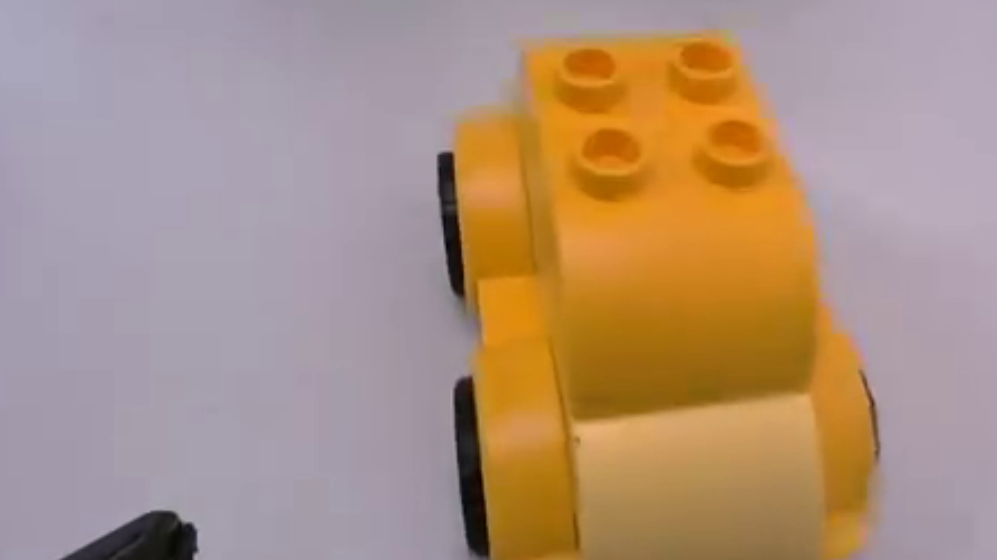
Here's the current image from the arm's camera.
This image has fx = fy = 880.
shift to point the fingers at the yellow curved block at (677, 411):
right 0.007 m and up 0.001 m
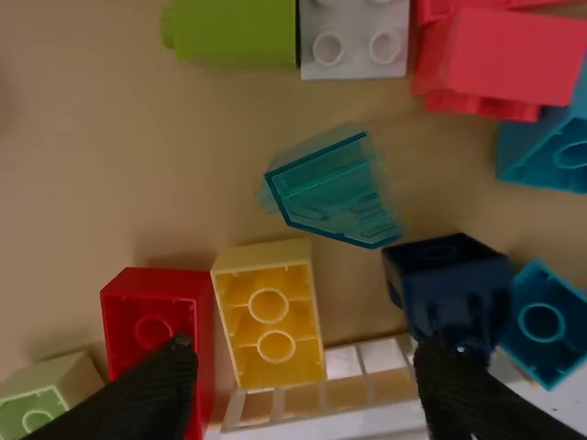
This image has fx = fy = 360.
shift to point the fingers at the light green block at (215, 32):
left 0.021 m and up 0.076 m
